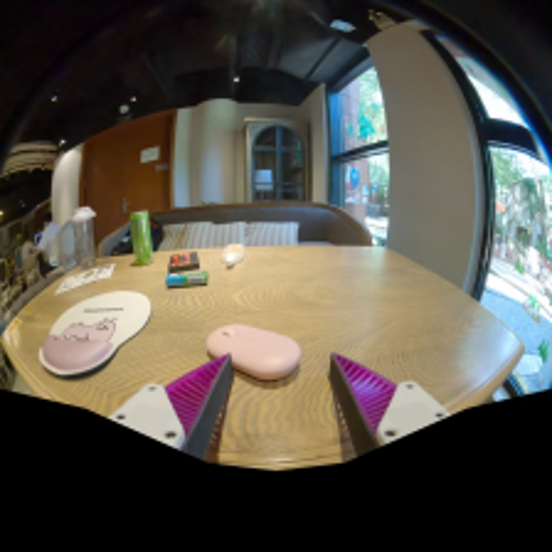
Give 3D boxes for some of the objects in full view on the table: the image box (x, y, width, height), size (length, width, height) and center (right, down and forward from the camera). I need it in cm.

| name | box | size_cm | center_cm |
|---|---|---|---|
| pink computer mouse | [207, 325, 94, 55] | [9.4, 4.9, 2.7] | [-2.4, 7.7, 20.3] |

